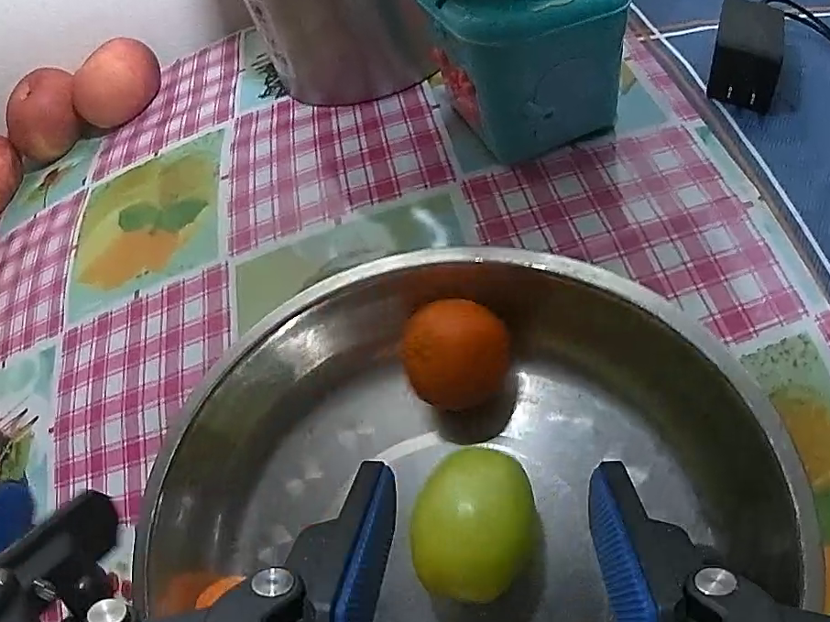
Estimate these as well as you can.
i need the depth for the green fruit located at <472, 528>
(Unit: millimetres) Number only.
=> 157
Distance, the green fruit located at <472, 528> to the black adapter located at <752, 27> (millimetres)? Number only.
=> 282
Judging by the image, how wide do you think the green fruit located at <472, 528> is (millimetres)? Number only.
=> 38
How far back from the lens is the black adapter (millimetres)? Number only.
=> 248
